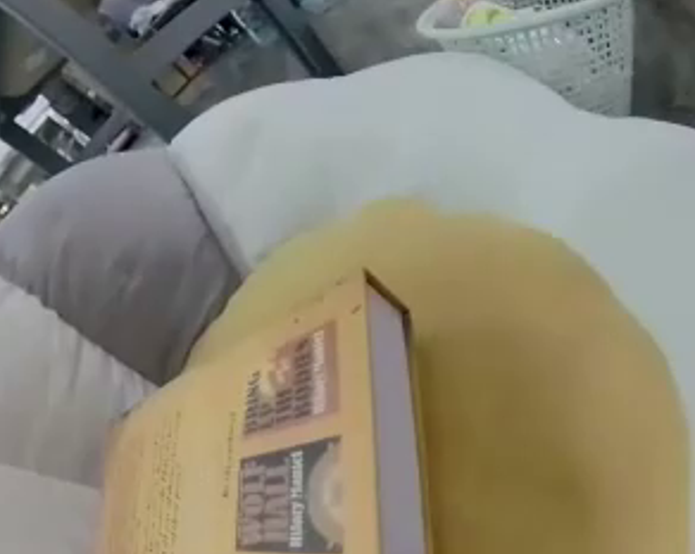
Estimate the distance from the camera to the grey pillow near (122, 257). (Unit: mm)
336 mm
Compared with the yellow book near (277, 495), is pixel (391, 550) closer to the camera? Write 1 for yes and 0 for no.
1
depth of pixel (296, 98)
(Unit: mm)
389 mm
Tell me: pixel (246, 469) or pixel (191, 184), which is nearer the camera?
pixel (246, 469)
